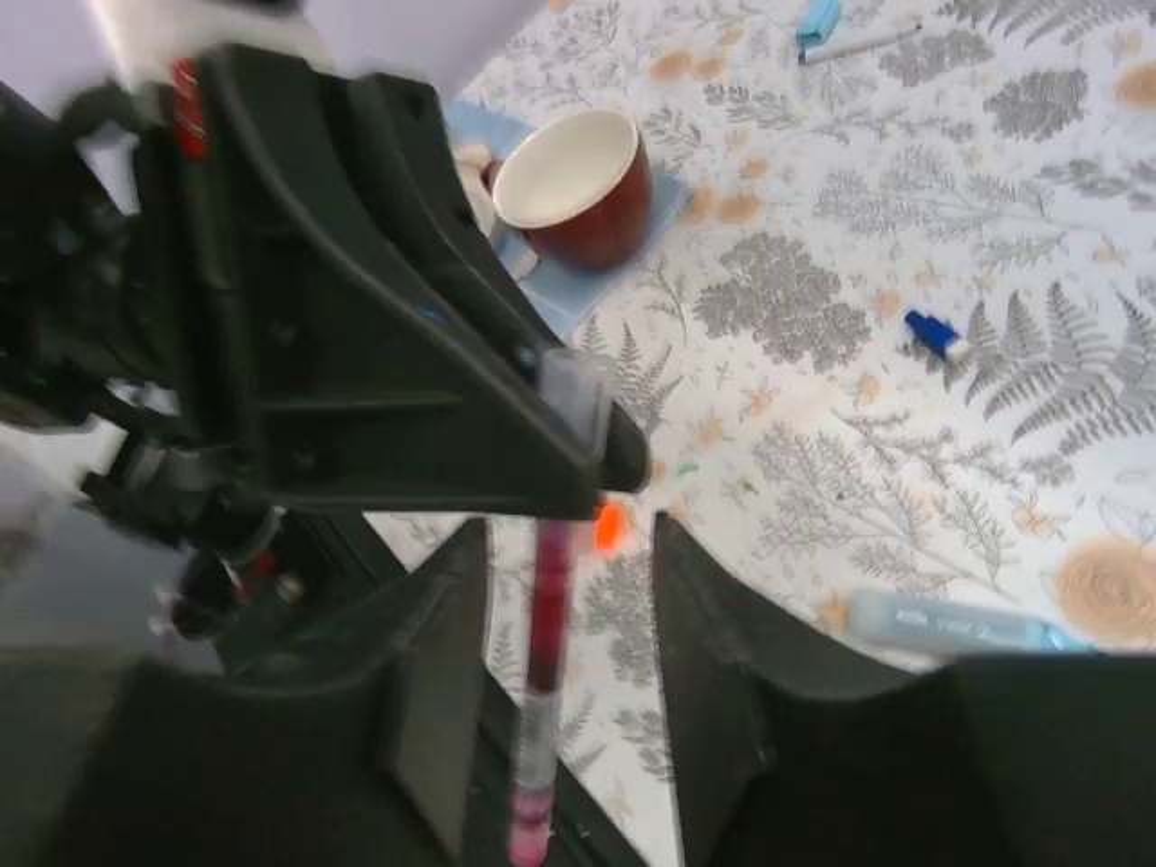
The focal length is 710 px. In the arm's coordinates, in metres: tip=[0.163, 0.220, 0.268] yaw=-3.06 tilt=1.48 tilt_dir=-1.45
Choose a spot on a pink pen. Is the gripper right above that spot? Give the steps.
Pink pen: at (575, 380)
Going straight down, the gripper lands at: (572, 532)
Offset right in the image ≈ 0.006 m
Offset up in the image ≈ 0.029 m
Image right, in the arm's axes = (cos(yaw), sin(yaw)) = (cos(-3.06), sin(-3.06)) = (-0.997, -0.082)
Image up, in the arm's axes = (-sin(yaw), cos(yaw)) = (0.082, -0.997)
Move = offset right × image right + offset up × image up = 0.006 × (-0.997, -0.082) + 0.029 × (0.082, -0.997) = (-0.004, -0.029) m
Goal = tip + move = (0.163, 0.220) + (-0.004, -0.029) = (0.159, 0.191) m
Length of the move = √((-0.004)² + (-0.029)²) = 0.029 m
Lined up (within 0.02 m)? 0.029 ≥ 0.02, so no
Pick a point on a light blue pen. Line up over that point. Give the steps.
Light blue pen: at (900, 622)
Going straight down, the gripper lands at: (572, 532)
Offset right in the image ≈ 0.054 m
Offset up in the image ≈ 0.048 m (as if seen from straight overhead; perspective puts the point's pixel below the landing spot)
Image right, in the arm's axes = (cos(yaw), sin(yaw)) = (cos(-3.06), sin(-3.06)) = (-0.997, -0.082)
Image up, in the arm's axes = (-sin(yaw), cos(yaw)) = (0.082, -0.997)
Move = offset right × image right + offset up × image up = 0.054 × (-0.997, -0.082) + 0.048 × (0.082, -0.997) = (-0.050, -0.052) m
Goal = tip + move = (0.163, 0.220) + (-0.050, -0.052) = (0.113, 0.168) m
Length of the move = √((-0.050)² + (-0.052)²) = 0.072 m
Lined up before moving (within 0.02 m)? 0.072 ≥ 0.02, so no
